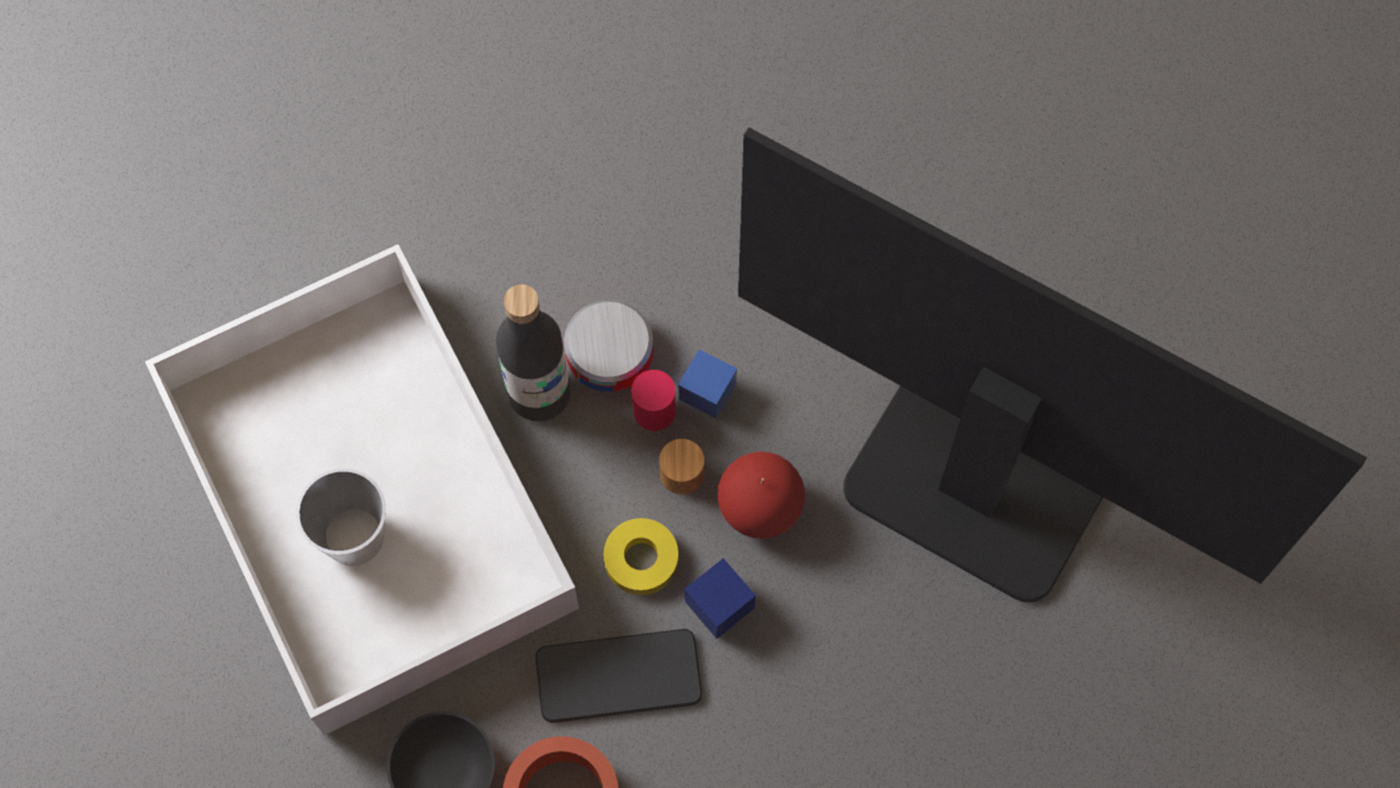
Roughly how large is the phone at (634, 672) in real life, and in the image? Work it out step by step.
Actual span ≈ 14.9 cm
Edges: (538, 685), (698, 665)
Span in the image = √((698 - 538)² + (685 - 665)²) = 161 px
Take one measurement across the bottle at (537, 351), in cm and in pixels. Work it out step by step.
Actual span ≈ 5.9 cm
Edges: (499, 358), (563, 347)
Span in the image = √((563 - 499)² + (358 - 347)²) = 65 px
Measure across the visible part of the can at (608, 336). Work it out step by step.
Actual span ≈ 9.0 cm
Edges: (608, 300), (608, 391)
Span in the image = 391 - 300 = 91 px
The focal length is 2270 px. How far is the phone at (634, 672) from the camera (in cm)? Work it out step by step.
Distance = focal length × actual span / span in the image = 2270 × 14.9 / 161 = 210.1 cm
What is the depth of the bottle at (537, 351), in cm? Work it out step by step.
Distance = focal length × actual span / span in the image = 2270 × 5.9 / 65 = 206.0 cm
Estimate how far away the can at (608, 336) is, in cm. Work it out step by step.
Distance = focal length × actual span / span in the image = 2270 × 9.0 / 91 = 224.5 cm
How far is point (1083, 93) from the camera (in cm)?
229.9
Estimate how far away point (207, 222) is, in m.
2.252
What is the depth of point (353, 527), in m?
2.135
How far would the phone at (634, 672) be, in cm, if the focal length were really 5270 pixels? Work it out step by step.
Distance = focal length × actual span / span in the image = 5270 × 14.9 / 161 = 487.7 cm
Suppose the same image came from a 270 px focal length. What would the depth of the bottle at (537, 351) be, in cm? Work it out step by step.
Distance = focal length × actual span / span in the image = 270 × 5.9 / 65 = 24.5 cm
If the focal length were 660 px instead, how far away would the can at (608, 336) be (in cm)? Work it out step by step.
Distance = focal length × actual span / span in the image = 660 × 9.0 / 91 = 65.3 cm
